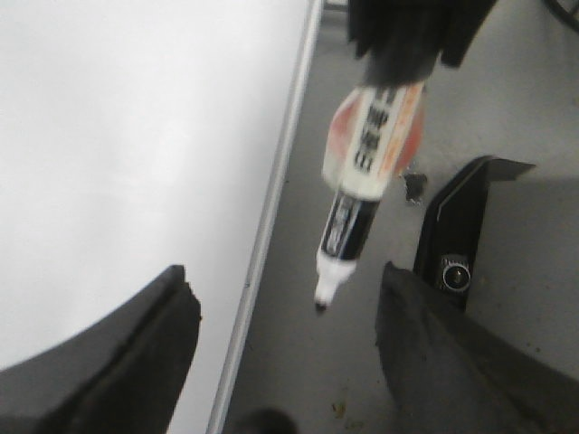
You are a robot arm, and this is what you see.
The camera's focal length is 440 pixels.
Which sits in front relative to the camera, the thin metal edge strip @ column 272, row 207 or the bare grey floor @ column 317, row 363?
thin metal edge strip

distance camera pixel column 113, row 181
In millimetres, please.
312

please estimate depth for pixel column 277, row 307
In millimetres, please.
1091

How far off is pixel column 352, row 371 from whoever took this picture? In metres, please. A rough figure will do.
1.04

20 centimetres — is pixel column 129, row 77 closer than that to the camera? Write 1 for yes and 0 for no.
0

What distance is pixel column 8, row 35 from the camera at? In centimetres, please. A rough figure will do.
26

